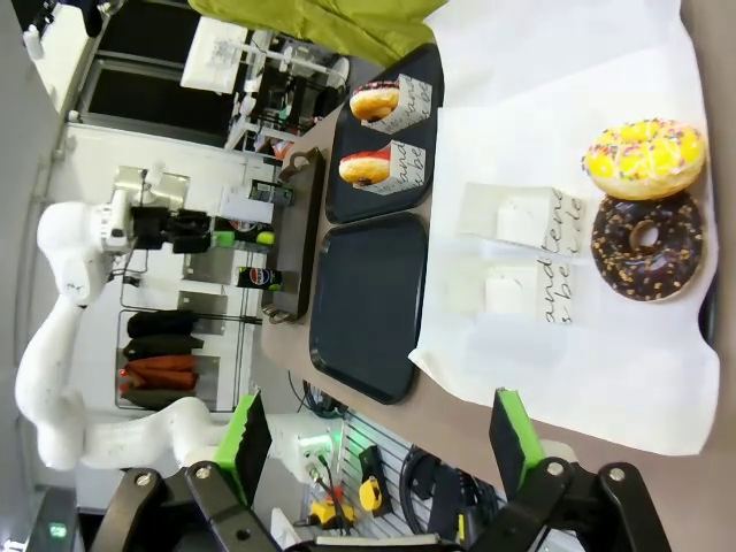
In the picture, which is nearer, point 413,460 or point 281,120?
point 413,460

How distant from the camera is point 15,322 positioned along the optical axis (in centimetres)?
273.1

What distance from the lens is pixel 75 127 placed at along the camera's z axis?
3.150 meters

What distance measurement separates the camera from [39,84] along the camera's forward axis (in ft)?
7.565

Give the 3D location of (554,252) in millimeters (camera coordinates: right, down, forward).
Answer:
(161, -28, 335)

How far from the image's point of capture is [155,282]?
3596 mm

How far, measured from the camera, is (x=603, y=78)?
0.308 m

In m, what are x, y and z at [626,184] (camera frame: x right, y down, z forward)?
(0.176, -0.068, 0.241)

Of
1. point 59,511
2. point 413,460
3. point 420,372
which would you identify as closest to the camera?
point 420,372

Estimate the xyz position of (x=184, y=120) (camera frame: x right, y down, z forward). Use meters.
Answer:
(-1.877, -1.672, 3.737)

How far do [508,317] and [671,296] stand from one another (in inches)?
6.88

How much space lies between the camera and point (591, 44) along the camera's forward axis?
315 millimetres

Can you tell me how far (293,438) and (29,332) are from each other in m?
3.703

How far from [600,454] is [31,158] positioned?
3.977m

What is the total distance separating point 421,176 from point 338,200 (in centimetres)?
27.6

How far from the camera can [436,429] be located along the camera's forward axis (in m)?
0.476

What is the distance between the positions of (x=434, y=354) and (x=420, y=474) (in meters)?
0.370

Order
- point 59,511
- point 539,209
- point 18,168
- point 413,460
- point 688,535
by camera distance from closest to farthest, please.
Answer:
point 688,535
point 539,209
point 413,460
point 18,168
point 59,511

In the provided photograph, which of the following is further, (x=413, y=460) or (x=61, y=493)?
(x=61, y=493)

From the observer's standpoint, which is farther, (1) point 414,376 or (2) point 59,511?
(2) point 59,511

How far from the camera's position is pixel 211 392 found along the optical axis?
381.6 centimetres

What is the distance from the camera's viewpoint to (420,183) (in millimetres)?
543

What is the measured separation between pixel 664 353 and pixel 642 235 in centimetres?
8.9
